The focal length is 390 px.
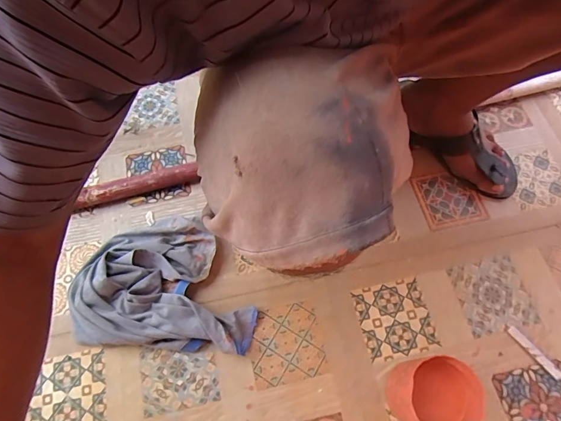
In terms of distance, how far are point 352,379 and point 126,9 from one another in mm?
541

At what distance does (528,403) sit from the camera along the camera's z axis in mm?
555

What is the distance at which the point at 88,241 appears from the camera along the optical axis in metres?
0.637

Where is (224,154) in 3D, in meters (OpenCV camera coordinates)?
(-0.036, -0.035, 0.242)

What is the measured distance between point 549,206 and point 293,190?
0.653 meters

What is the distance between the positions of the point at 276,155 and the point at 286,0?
0.340 ft

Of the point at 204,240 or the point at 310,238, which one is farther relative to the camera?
the point at 204,240

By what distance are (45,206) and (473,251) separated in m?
0.616

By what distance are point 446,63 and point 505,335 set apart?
1.341 ft

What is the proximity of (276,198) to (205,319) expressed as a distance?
0.404m

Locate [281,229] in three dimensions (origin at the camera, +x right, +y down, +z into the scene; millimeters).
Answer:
(0, 11, 223)

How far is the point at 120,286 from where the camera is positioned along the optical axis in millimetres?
575

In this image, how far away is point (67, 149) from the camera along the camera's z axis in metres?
0.265

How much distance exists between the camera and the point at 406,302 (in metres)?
0.612

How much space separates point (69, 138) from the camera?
0.261 meters

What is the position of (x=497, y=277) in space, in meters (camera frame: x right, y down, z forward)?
(0.348, 0.107, 0.629)

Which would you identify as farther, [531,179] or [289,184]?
[531,179]

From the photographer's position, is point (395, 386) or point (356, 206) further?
point (395, 386)

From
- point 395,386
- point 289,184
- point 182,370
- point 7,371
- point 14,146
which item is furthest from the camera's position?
point 182,370

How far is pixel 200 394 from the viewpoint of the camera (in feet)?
1.816

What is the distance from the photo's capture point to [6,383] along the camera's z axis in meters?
0.325

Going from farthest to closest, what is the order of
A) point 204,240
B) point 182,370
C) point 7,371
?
point 204,240
point 182,370
point 7,371

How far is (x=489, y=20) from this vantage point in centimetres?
43.2
